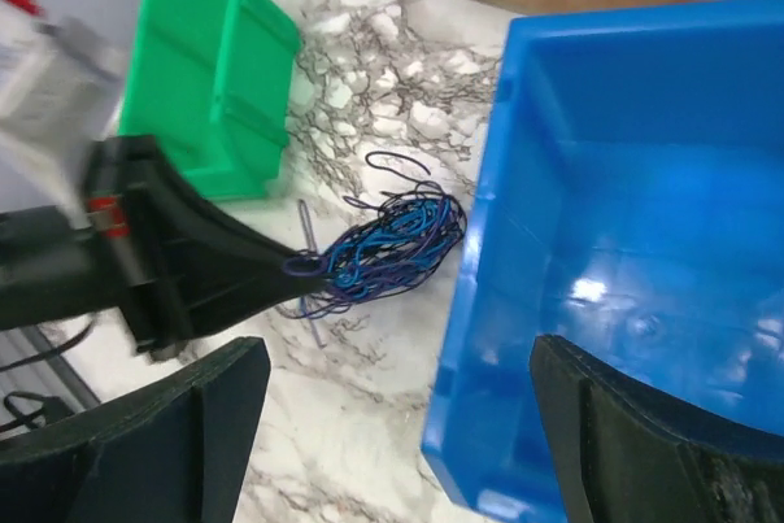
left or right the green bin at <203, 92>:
left
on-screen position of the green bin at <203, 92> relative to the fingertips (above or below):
above
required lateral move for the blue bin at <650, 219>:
right
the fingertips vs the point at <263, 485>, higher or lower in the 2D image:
higher
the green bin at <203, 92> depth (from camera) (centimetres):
48.4
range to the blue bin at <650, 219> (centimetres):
29.9
